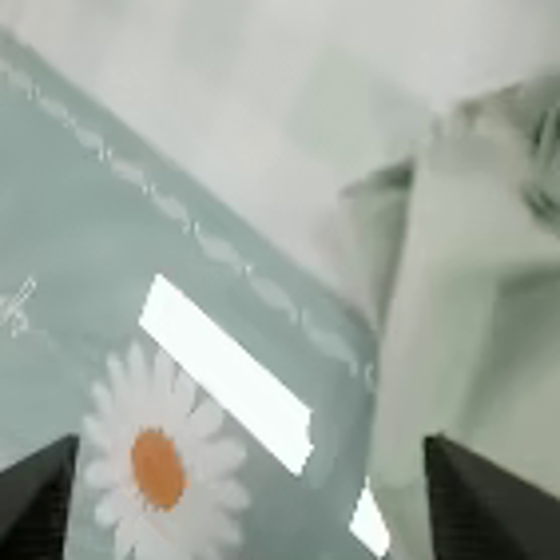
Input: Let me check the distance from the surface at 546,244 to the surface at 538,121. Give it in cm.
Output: It comes to 4 centimeters.
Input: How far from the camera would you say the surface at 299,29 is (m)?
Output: Maybe 0.34 meters.
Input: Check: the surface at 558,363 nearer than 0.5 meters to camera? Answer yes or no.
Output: Yes
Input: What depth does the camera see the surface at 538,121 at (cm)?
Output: The surface at 538,121 sits about 28 centimeters away.
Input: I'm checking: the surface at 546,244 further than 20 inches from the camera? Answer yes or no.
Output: No
